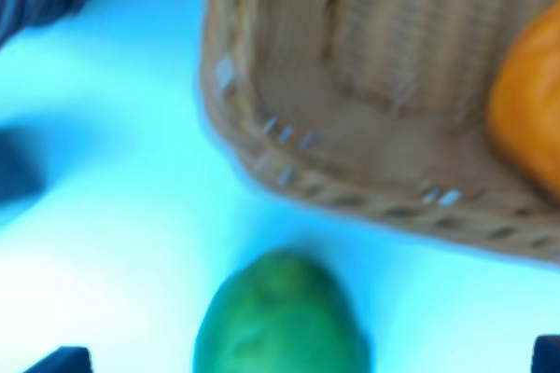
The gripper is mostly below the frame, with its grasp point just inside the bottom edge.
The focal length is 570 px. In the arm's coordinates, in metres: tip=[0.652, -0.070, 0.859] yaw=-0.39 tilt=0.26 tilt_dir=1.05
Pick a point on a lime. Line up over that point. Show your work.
Lime: pixel (279, 359)
Where the gripper would land: (288, 280)
Gap right in the image ≈ -0.004 m
Gap up in the image ≈ -0.022 m
Image right, in the arm's axes = (cos(yaw), sin(yaw)) = (cos(-0.39), sin(-0.39)) = (0.925, -0.380)
Image up, in the arm's axes = (-sin(yaw), cos(yaw)) = (0.380, 0.925)
Move = gap right * image right + gap up * image up = -0.004 * (0.925, -0.380) + (-0.022) * (0.380, 0.925) = (-0.012, -0.019) m
Target = tip + move = (0.652, -0.070) + (-0.012, -0.019) = (0.640, -0.089) m
Length of the move = sqrt((-0.012)^2 + (-0.019)^2) = 0.022 m
Lined up to begin with (within 0.02 m)? 0.022 >= 0.02, so no
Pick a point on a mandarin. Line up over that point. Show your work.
Mandarin: pixel (546, 112)
Where the gripper would land: (288, 280)
Gap right in the image ≈ 0.075 m
Gap up in the image ≈ 0.057 m
Image right, in the arm's axes = (cos(yaw), sin(yaw)) = (cos(-0.39), sin(-0.39)) = (0.925, -0.380)
Image up, in the arm's axes = (-sin(yaw), cos(yaw)) = (0.380, 0.925)
Move = gap right * image right + gap up * image up = 0.075 * (0.925, -0.380) + 0.057 * (0.380, 0.925) = (0.091, 0.024) m
Target = tip + move = (0.652, -0.070) + (0.091, 0.024) = (0.743, -0.046) m
Length of the move = sqrt(0.091^2 + 0.024^2) = 0.094 m
Lined up to begin with (within 0.02 m)? 0.094 >= 0.02, so no
